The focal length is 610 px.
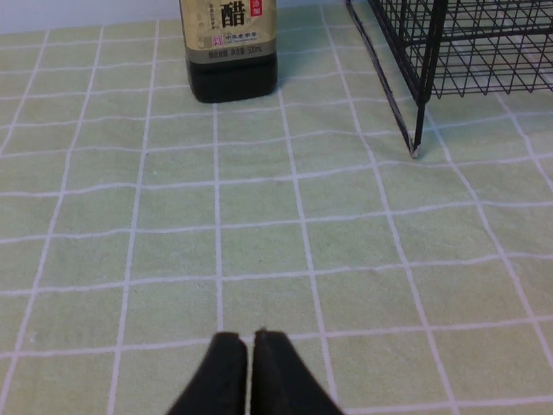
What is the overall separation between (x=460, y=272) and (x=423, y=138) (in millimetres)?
125

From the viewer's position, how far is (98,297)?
12.64 inches

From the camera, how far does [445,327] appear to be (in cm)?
30.6

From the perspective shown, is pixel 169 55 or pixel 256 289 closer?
pixel 256 289

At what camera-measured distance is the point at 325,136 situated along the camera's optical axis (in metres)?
0.43

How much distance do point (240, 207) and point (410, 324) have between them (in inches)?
4.94

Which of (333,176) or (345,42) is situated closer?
(333,176)

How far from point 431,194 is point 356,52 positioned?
0.19 metres

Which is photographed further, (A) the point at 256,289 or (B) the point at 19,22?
(B) the point at 19,22

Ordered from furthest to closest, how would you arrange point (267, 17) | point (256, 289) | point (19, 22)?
point (19, 22) > point (267, 17) > point (256, 289)

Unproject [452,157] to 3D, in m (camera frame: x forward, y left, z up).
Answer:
(0.412, -0.116, 0.033)

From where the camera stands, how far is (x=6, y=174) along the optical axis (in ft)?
1.33

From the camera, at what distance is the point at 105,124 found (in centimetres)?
44.9

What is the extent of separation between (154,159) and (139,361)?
16.5 cm

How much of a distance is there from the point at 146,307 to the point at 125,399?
0.05 m

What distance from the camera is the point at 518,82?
0.48 m

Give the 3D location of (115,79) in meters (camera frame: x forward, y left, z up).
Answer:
(0.499, 0.133, 0.106)

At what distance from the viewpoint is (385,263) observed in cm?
33.9

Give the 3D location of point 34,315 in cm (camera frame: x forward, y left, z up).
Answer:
(31.1, 12.7, -5.6)

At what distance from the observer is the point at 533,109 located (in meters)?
0.46

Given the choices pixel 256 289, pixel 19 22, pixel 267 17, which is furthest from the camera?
pixel 19 22

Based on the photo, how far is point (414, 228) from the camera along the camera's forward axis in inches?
14.19

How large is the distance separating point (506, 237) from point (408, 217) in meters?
0.05
